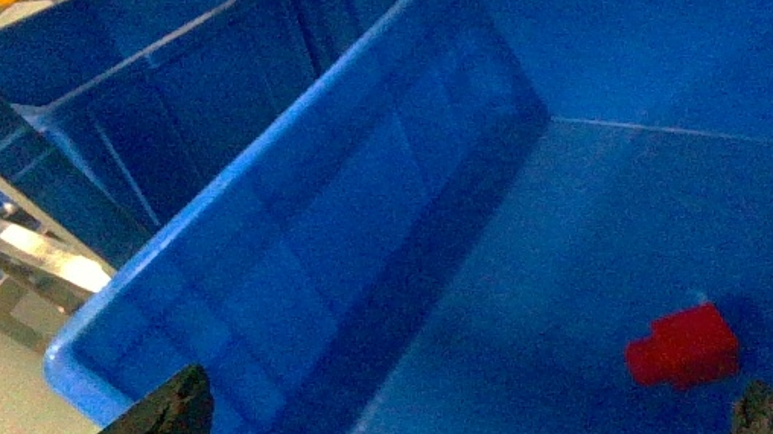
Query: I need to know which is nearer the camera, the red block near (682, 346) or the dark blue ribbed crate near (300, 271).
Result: the red block
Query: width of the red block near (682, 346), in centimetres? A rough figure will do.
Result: 4 centimetres
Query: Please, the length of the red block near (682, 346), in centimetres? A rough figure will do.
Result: 6 centimetres
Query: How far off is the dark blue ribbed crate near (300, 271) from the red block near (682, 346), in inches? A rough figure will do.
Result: 9 inches
